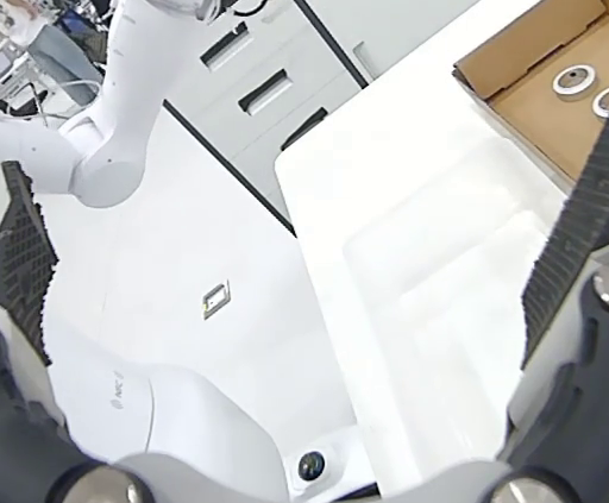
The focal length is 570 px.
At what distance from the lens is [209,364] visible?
194.0cm

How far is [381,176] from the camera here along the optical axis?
78.8 cm

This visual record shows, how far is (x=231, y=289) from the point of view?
2.130 m

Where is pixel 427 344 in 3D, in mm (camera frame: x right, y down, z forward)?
(113, 89, 579)

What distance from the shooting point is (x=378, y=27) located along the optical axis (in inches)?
44.10

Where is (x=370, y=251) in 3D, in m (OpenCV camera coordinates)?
(0.072, 0.001, 0.707)

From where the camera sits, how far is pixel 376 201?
0.760 metres

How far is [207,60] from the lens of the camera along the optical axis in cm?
109.9

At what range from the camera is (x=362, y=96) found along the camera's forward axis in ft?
3.118

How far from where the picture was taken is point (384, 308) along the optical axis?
0.640m

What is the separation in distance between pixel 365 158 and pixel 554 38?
309 mm

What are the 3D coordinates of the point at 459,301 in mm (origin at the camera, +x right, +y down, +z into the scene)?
(147, 50, 581)

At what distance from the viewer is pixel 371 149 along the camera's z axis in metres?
0.842
